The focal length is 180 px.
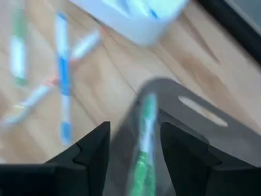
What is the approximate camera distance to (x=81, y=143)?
0.241 ft

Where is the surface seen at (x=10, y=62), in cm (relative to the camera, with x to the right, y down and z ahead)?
(-17.1, -5.1, 23.9)

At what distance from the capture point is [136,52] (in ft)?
0.86

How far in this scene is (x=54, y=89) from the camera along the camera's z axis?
0.24 m

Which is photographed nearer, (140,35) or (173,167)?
(173,167)

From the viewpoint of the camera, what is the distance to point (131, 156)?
232mm

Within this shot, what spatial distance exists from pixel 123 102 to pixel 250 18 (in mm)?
232

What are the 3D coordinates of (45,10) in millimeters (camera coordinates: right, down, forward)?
(-129, -133, 259)

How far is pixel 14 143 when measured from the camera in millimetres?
219

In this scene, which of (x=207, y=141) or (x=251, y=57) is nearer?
(x=207, y=141)

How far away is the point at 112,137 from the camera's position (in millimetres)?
234

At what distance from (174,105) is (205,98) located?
0.157 ft

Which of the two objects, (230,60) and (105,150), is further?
(230,60)

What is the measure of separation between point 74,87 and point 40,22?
11.4cm

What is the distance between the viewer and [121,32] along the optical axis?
25.6cm

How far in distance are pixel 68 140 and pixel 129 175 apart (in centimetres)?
9.2

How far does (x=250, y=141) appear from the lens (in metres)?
0.25
